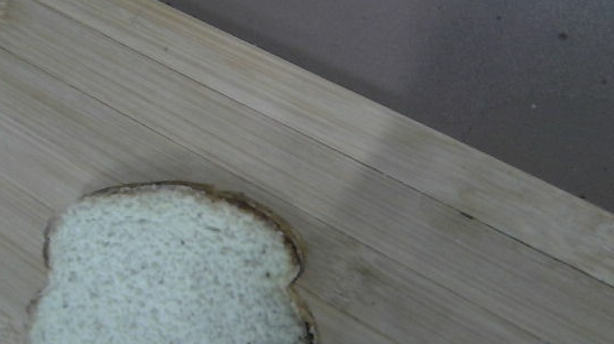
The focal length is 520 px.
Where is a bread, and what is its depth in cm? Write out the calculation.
Location: (165, 314)
Endpoints: (37, 296), (301, 296)
Span in pixels = 301 - 37 = 264 px
Real span: about 9.3 cm
Distance from the camera = focal length * real span / span in pixels = 520 * 9.3 / 264 = 18.3 cm
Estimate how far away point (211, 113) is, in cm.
18.2
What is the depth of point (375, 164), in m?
0.17
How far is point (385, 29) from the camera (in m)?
0.18
